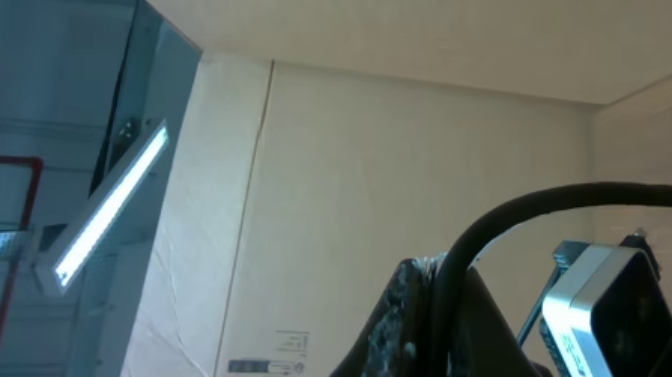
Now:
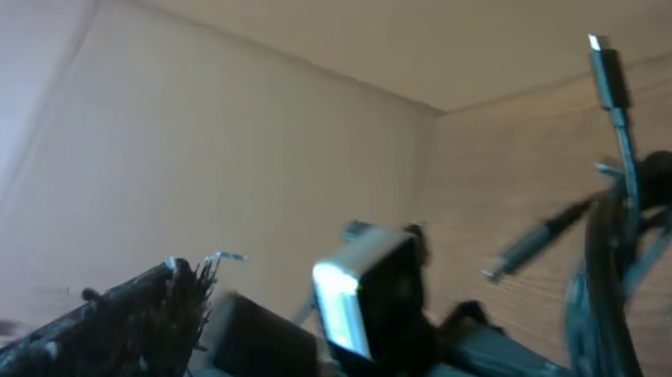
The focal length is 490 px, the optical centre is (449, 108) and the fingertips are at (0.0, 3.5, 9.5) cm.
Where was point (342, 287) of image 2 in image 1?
[573, 322]
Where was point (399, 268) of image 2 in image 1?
[634, 290]
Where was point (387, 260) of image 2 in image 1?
[617, 283]
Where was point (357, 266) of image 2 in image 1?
[586, 297]
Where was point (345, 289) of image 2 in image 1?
[577, 323]
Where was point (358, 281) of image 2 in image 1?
[590, 313]
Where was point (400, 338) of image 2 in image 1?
[650, 372]
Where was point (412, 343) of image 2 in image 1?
[663, 371]
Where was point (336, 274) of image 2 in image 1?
[564, 308]
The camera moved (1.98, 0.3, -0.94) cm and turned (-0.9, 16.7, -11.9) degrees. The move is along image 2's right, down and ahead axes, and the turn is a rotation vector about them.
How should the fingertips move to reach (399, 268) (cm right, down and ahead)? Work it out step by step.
Same point in image 1: (634, 290)
Lens distortion: small
With the camera's turn undone = (634, 290) rotated by (0.9, -16.7, 11.9) degrees = (446, 290)
Shift in x = 446 - 399 = 47 px
Pixels from centre = 446 - 449 = -3 px
Depth = (focal length * move right - pixels from centre * move ahead) / shift = (490 * 1.98 - (-3) * (-0.94)) / 47 = (970.2 - 2.82) / 47 = 967.38 / 47 = 20.6 cm
Right of the camera = (x - centre x) * depth / focal length = (399 - 449) * 20.6 / 490 = -2.1 cm
Down from the camera = (y - centre y) * depth / focal length = (268 - 108) * 20.6 / 490 = 6.7 cm
From the fingertips = (right, down, depth) - fingertips = (-2.1, 6.7, 20.6) - (0.0, 3.5, 9.5) = (-2.1, 3.2, 11.1) cm
Would closing now pinch that exact spot? no
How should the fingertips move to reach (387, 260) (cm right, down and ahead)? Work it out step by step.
Same point in image 1: (617, 283)
Lens distortion: small
With the camera's turn undone = (617, 283) rotated by (0.9, -16.7, 11.9) degrees = (432, 282)
Shift in x = 432 - 387 = 45 px
Pixels from centre = 432 - 449 = -17 px
Depth = (focal length * move right - pixels from centre * move ahead) / shift = (490 * 1.98 - (-17) * (-0.94)) / 45 = (970.2 - 15.98) / 45 = 954.22 / 45 = 21.2 cm
Right of the camera = (x - centre x) * depth / focal length = (387 - 449) * 21.2 / 490 = -2.7 cm
Down from the camera = (y - centre y) * depth / focal length = (260 - 108) * 21.2 / 490 = 6.6 cm
From the fingertips = (right, down, depth) - fingertips = (-2.7, 6.6, 21.2) - (0.0, 3.5, 9.5) = (-2.7, 3.1, 11.7) cm
Would closing now pinch that exact spot? no
